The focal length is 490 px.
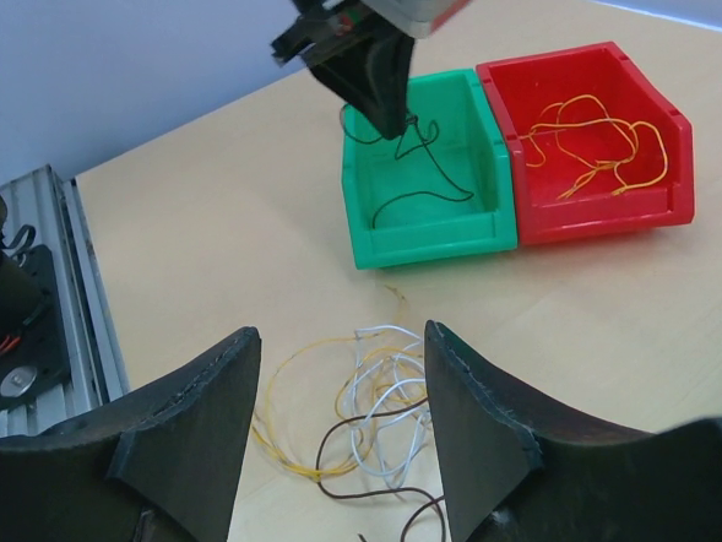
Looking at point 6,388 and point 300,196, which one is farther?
point 300,196

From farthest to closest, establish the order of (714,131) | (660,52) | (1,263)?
(660,52), (714,131), (1,263)

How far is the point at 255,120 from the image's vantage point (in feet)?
2.017

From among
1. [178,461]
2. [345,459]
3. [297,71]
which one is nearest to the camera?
[178,461]

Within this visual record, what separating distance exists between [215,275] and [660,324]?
1.146 feet

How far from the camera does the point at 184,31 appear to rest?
24.55 inches

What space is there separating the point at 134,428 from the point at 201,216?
1.489 feet

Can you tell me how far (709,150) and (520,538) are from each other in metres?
0.466

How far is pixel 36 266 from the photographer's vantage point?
0.482m

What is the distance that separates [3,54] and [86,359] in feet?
1.311

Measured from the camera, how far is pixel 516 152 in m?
0.338

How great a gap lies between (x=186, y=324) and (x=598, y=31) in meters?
0.583

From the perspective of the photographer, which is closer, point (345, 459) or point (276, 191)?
point (345, 459)

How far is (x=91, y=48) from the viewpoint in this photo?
584mm

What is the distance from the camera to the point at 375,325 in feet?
1.188

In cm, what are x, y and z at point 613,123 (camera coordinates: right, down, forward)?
(21.4, -12.5, 40.8)

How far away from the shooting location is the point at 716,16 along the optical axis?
542 millimetres

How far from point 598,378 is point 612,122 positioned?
22.7cm

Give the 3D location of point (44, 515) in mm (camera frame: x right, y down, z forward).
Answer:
(-35, 27, 52)

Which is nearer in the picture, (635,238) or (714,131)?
(635,238)

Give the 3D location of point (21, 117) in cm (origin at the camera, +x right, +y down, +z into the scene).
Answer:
(-41.9, -19.0, 58.9)

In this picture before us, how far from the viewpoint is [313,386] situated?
338 mm

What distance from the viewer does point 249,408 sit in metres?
0.131
